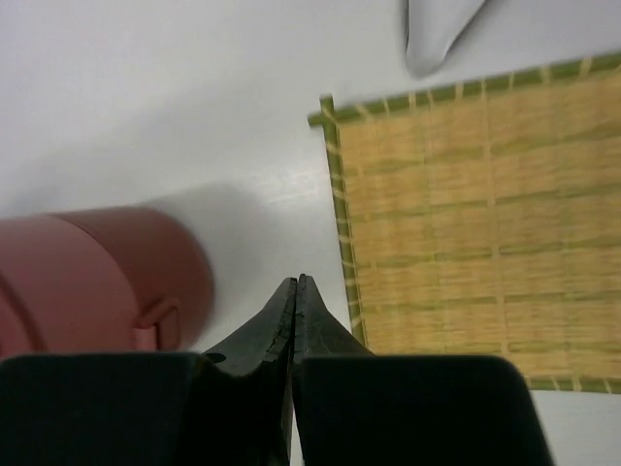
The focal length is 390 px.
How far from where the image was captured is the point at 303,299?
0.12 metres

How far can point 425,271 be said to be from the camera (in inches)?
10.79

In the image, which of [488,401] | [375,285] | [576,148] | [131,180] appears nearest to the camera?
[488,401]

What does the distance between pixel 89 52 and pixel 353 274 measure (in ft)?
0.96

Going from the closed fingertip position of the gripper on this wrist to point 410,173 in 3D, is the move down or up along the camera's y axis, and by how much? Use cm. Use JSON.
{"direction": "up", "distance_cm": 6.2}

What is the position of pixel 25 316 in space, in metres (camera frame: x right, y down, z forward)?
(-0.128, 0.036, 0.169)

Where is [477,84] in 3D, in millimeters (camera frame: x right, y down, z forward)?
(104, -95, 240)

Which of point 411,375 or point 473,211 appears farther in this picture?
point 473,211

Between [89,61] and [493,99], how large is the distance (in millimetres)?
327

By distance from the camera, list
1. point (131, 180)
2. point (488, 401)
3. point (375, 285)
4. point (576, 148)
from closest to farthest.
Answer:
point (488, 401)
point (576, 148)
point (375, 285)
point (131, 180)

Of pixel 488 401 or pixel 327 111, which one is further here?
pixel 327 111

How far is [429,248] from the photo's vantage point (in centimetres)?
27.1

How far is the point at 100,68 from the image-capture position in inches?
12.89

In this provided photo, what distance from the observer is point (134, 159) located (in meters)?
0.33

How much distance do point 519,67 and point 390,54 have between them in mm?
82

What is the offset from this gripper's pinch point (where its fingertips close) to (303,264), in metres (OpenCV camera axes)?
(-0.002, 0.004, 0.156)

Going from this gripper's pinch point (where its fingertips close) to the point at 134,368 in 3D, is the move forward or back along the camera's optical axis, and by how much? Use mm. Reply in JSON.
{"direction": "back", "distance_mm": 116}

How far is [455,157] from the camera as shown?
25.5 cm

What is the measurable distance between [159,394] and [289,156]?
0.27 m

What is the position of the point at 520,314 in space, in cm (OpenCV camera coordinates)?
(14.3, 5.4, 26.1)

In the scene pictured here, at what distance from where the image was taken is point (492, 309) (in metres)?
0.27

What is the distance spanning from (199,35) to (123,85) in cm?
8.2

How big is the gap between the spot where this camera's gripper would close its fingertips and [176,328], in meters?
0.14

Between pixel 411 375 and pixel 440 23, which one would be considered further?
pixel 440 23

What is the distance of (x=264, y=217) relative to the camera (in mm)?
308

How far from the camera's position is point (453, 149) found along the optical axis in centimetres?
25.4

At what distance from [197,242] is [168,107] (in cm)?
11.4
